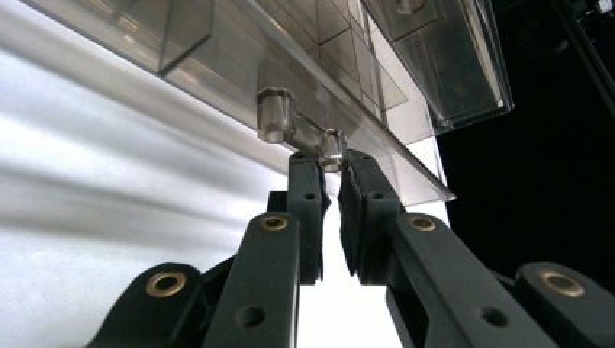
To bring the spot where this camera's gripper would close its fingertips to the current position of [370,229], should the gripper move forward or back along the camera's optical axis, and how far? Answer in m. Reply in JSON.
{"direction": "back", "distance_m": 0.034}

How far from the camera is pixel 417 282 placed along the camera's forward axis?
0.06 m

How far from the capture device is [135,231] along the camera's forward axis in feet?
0.32

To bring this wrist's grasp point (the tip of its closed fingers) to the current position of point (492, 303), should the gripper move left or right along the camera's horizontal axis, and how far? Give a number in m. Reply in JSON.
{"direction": "right", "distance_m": 0.020}

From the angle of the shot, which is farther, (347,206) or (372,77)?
(372,77)

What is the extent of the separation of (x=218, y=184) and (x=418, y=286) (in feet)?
0.29

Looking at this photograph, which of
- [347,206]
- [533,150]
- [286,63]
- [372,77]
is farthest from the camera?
[533,150]

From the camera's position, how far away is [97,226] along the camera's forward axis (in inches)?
3.46

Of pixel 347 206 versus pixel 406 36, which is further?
pixel 406 36

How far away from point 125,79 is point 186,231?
5.6 cm

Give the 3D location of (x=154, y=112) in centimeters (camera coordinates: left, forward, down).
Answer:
(5.4, 11.1, -2.2)

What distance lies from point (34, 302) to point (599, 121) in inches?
50.52

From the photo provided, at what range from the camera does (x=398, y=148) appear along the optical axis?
9.5 centimetres

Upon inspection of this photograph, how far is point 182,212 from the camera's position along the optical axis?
0.361ft

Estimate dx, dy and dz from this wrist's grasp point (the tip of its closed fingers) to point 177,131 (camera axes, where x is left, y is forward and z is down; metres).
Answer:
(0.058, 0.006, -0.018)

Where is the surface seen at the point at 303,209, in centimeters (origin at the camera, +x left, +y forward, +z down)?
(0.1, 7.6, 0.8)

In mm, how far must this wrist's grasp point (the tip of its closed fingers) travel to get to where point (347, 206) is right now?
22

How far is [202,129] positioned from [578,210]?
1.06 m

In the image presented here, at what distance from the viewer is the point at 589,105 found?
0.98 metres

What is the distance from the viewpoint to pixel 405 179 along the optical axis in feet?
0.40

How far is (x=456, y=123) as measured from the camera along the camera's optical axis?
0.18 meters

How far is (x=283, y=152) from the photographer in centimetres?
16.8

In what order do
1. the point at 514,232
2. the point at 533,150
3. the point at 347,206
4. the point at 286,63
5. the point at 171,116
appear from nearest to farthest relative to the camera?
the point at 286,63
the point at 347,206
the point at 171,116
the point at 514,232
the point at 533,150

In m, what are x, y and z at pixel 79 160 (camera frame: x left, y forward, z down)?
(0.065, 0.088, -0.004)

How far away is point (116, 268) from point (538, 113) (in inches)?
52.09

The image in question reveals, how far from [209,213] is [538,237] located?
992 millimetres

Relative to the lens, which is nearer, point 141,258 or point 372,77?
point 141,258
